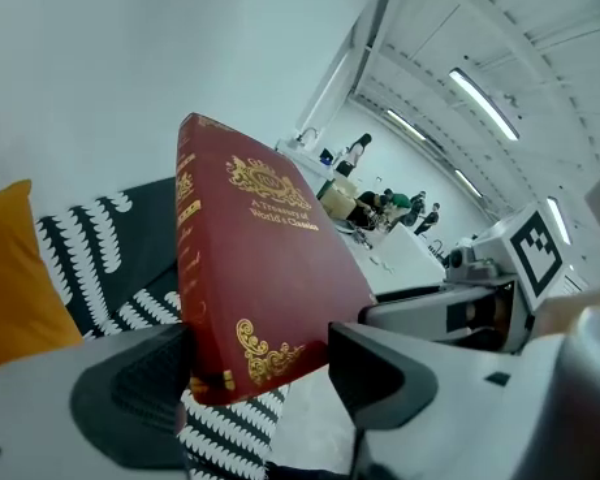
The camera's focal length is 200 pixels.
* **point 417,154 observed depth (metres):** 5.06
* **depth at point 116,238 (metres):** 0.31
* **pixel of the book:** 259,269
